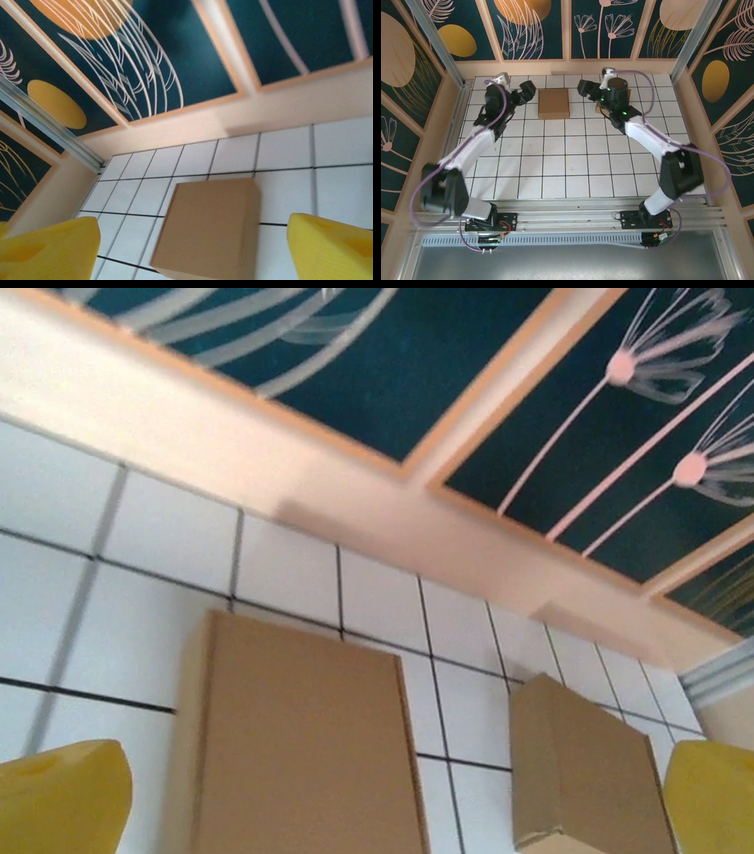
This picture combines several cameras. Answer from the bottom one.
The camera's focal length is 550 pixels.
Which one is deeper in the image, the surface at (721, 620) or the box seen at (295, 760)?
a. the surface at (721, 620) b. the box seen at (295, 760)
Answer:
a
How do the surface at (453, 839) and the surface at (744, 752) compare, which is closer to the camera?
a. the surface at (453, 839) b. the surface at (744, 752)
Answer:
b
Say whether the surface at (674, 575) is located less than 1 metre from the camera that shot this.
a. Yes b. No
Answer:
a
